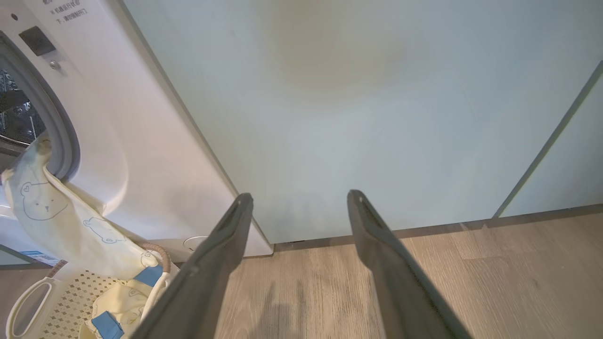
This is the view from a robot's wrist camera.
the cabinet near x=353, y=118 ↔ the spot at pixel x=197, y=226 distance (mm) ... 326
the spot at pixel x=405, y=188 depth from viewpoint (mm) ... 337
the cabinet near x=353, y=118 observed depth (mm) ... 244
